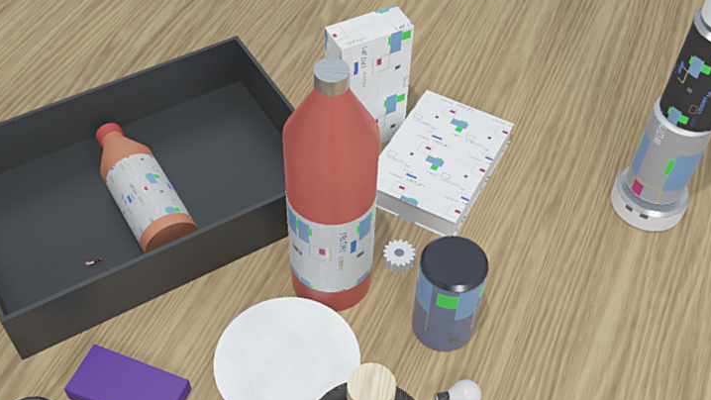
1. Between the surface at <265, 130> and the can near <664, 159>, which is further from where the shot was taken?
the surface at <265, 130>
2. Calculate the distance from the box near <129, 390> to the surface at <41, 258>. Give it in inches.
8 in
3. Find the distance between the gear near <398, 256> and the camera. Give it in inches.
38 in
4. What's the camera's distance to the bulb near <459, 395> in inches?
33 in
5. Guess how far the box near <129, 390> is from the lens. Give it in inches.
33 in
6. Work out how far the surface at <604, 346> is from the camera's viewpoint. Give it in inches.
36 in
7. Does the surface at <11, 223> lie farther from the camera than the surface at <434, 397>?
yes
8. Estimate how far the gear near <398, 256> lies from the surface at <11, 223> in the physical scene. Give it in inches.
17 in
